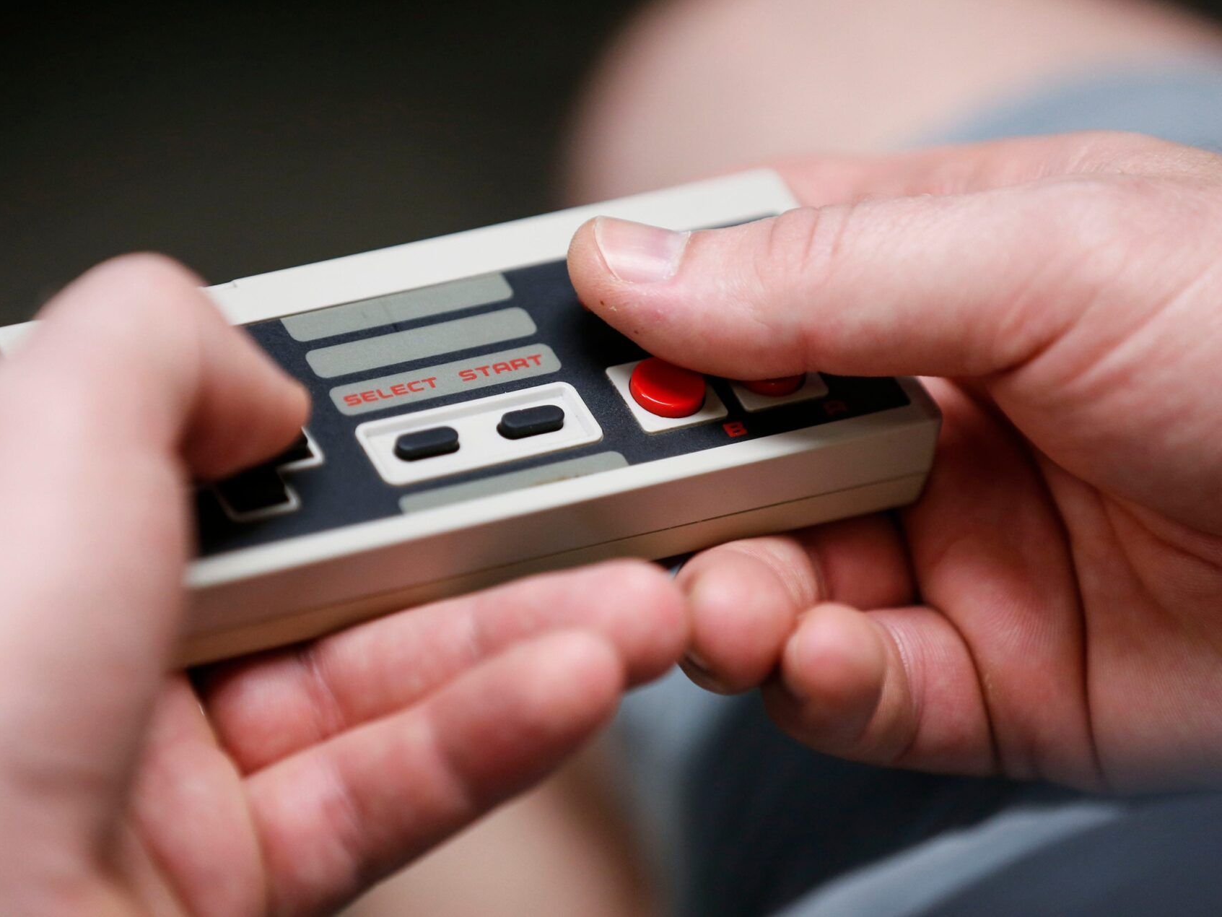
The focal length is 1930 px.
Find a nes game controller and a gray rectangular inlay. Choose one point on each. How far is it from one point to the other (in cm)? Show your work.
Nes game controller: pixel (512, 428), depth ≈ 27.3 cm
Gray rectangular inlay: pixel (421, 344), depth ≈ 28.7 cm
Gap across the image ≈ 1.8 cm
Depth gap = 28.7 − 27.3 = 1.4 cm
Distance = √(gap across the image² + depth gap²) = √(1.8² + 1.4²) = 2.3 cm
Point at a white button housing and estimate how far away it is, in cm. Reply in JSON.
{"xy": [478, 432], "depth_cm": 27.5}
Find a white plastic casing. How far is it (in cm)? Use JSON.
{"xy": [546, 510], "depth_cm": 26.5}
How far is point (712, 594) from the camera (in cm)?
26.0
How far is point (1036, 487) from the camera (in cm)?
30.8
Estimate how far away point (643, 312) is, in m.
0.276
